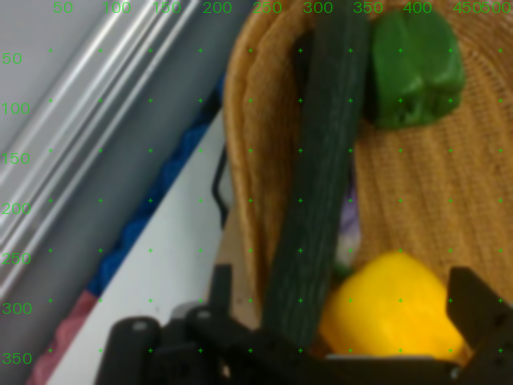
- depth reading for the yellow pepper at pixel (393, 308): 11.3 inches.
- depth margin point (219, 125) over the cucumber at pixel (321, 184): 5.9 inches.
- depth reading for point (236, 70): 13.8 inches.
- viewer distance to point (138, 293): 16.2 inches.
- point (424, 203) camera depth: 14.5 inches.
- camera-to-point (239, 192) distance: 12.6 inches.
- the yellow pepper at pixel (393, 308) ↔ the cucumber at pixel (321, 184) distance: 3.3 inches.
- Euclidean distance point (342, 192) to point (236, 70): 4.9 inches.
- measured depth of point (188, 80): 27.2 inches.
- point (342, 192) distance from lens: 11.6 inches.
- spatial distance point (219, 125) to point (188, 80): 11.1 inches.
